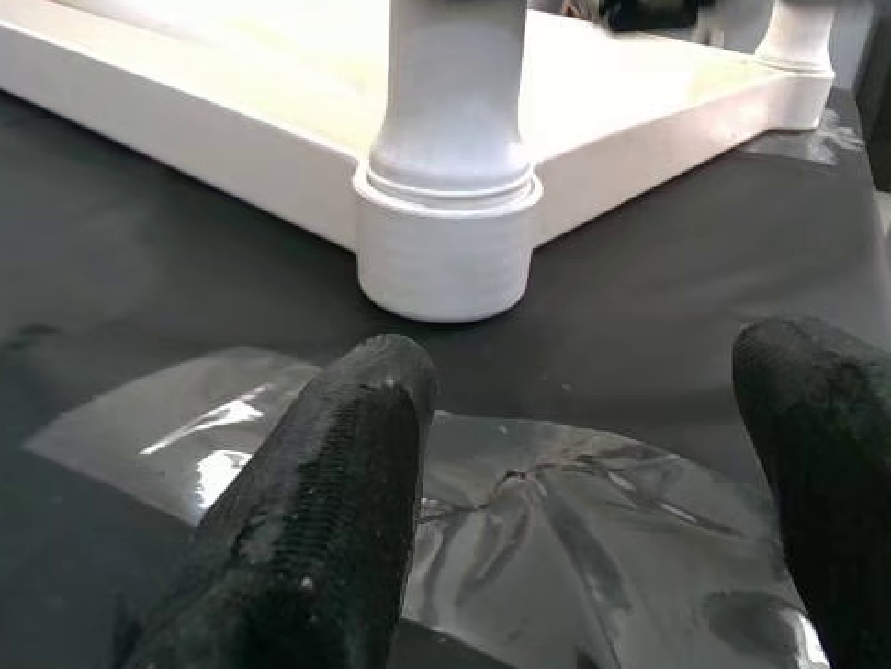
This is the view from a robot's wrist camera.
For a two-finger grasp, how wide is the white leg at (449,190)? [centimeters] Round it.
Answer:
5
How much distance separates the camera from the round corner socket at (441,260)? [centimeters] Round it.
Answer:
22
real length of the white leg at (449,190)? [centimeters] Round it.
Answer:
9
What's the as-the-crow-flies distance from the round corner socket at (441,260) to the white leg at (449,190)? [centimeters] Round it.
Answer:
2
